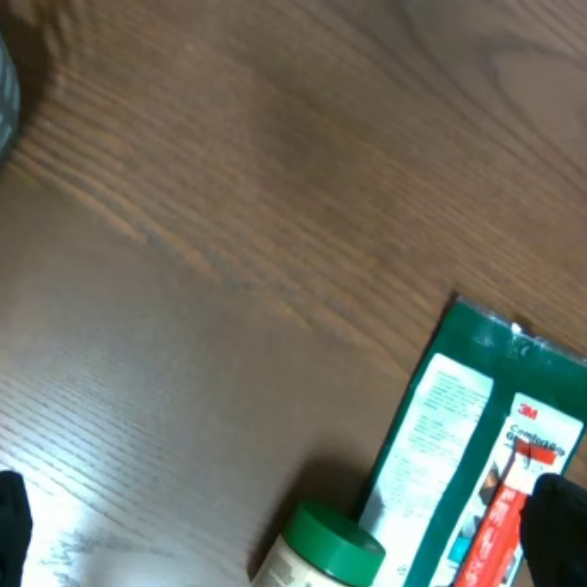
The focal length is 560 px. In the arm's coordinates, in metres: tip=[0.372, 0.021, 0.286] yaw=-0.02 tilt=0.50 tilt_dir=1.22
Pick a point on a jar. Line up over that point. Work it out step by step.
Jar: at (319, 570)
Spot straight below the gripper: (195, 361)
Gap right in the image: about 0.074 m
Gap up in the image: about -0.124 m
Image right, in the arm's axes = (cos(yaw), sin(yaw)) = (cos(-0.02), sin(-0.02)) = (1.000, -0.020)
Image up, in the arm's axes = (-sin(yaw), cos(yaw)) = (0.020, 1.000)
Move = gap right * image right + gap up * image up = 0.074 * (1.000, -0.020) + (-0.124) * (0.020, 1.000) = (0.072, -0.125) m
Target = tip + move = (0.372, 0.021) + (0.072, -0.125) = (0.444, -0.104) m
Distance to move = sqrt(0.072^2 + (-0.125)^2) = 0.144 m
Lined up before the move (within 0.02 m)? 0.144 >= 0.02, so no
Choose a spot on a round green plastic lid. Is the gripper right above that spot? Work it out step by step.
Round green plastic lid: at (326, 538)
Spot straight below the gripper: (195, 361)
Gap right in the image: about 0.079 m
Gap up in the image: about -0.104 m
Image right, in the arm's axes = (cos(yaw), sin(yaw)) = (cos(-0.02), sin(-0.02)) = (1.000, -0.020)
Image up, in the arm's axes = (-sin(yaw), cos(yaw)) = (0.020, 1.000)
Move = gap right * image right + gap up * image up = 0.079 * (1.000, -0.020) + (-0.104) * (0.020, 1.000) = (0.077, -0.106) m
Target = tip + move = (0.372, 0.021) + (0.077, -0.106) = (0.449, -0.085) m
Distance to move = sqrt(0.077^2 + (-0.106)^2) = 0.131 m
Lined up (within 0.02 m)? 0.131 >= 0.02, so no
